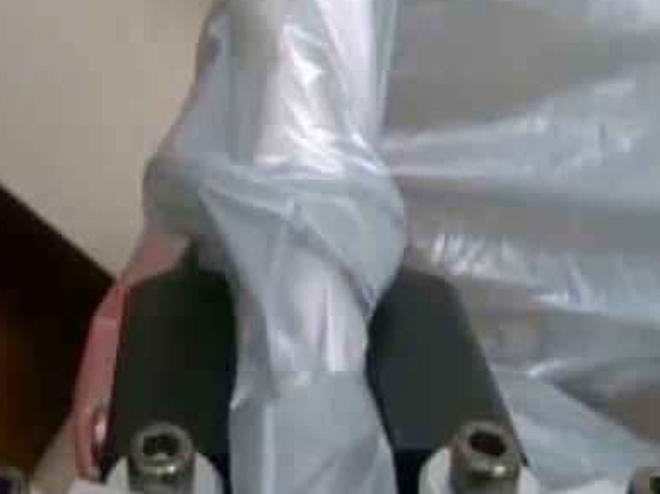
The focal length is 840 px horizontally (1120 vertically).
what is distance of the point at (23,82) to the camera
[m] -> It's 0.319 meters away.
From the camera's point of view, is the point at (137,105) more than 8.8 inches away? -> Yes
